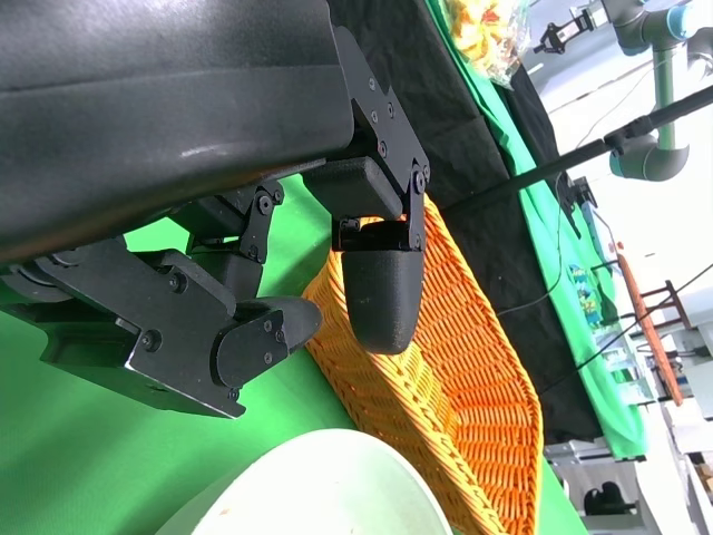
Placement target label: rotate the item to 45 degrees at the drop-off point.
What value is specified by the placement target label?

The placement target label specifies 45 degrees.

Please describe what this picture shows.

The picture shows a black robotic gripper above a green-covered surface with an orange woven basket and a white, round-rimmed object, while a robot arm and a cluttered room are visible in the background.

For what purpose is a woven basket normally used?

Holding or carrying items

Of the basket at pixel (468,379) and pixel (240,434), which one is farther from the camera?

basket at pixel (468,379)

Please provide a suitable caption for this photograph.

A black robotic gripper hovers over a green surface beside an orange woven basket.

